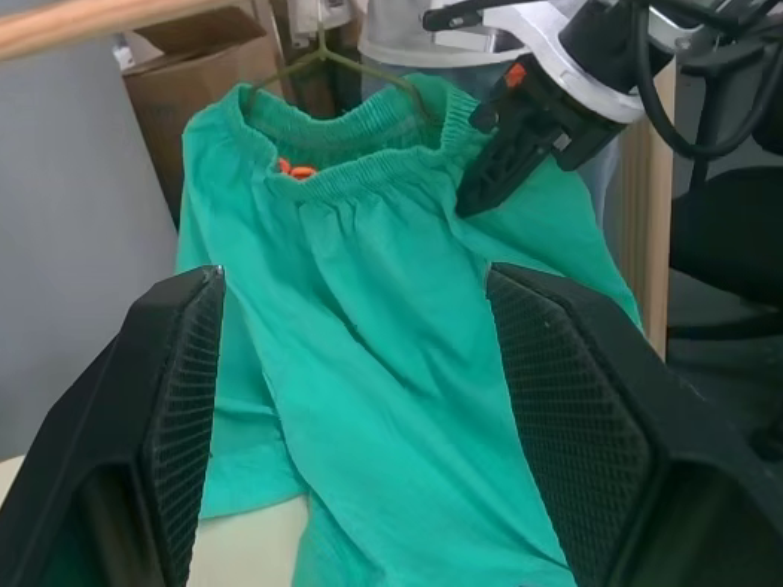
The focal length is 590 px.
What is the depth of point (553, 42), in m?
0.270
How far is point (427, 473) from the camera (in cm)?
32.8
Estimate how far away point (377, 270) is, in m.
0.364
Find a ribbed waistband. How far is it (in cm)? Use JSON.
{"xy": [401, 136], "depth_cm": 38.7}
